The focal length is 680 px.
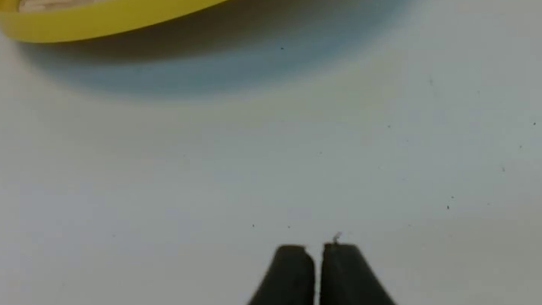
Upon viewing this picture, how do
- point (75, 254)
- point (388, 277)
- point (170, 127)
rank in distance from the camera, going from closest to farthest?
point (388, 277), point (75, 254), point (170, 127)

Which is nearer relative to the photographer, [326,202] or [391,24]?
[326,202]

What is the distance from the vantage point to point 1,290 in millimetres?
294

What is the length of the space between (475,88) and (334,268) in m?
0.276

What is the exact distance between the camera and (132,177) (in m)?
0.334

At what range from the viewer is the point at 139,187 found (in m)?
0.330

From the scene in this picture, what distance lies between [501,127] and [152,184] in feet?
0.565

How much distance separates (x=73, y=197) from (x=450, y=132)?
18.4cm

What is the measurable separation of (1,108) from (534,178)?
28.2 cm

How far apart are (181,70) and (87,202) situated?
0.104m

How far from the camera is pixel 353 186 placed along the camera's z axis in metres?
0.316

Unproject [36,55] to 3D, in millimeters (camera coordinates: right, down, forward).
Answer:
(-142, -59, 420)

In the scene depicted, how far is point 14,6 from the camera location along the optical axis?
428mm

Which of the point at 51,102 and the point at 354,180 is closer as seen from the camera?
the point at 354,180

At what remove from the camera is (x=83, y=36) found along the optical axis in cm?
33.9

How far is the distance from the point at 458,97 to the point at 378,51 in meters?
0.059

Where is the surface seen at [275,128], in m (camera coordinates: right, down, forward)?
(0.003, -0.012, 0.349)

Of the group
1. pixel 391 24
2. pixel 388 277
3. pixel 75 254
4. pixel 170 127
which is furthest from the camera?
pixel 391 24

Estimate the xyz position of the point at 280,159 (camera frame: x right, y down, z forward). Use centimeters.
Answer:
(0.5, 0.3, 33.3)

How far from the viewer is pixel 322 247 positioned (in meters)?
0.292

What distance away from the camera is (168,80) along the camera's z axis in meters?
0.388

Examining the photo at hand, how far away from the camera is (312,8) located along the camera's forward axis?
1.400 feet

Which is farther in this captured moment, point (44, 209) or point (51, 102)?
point (51, 102)
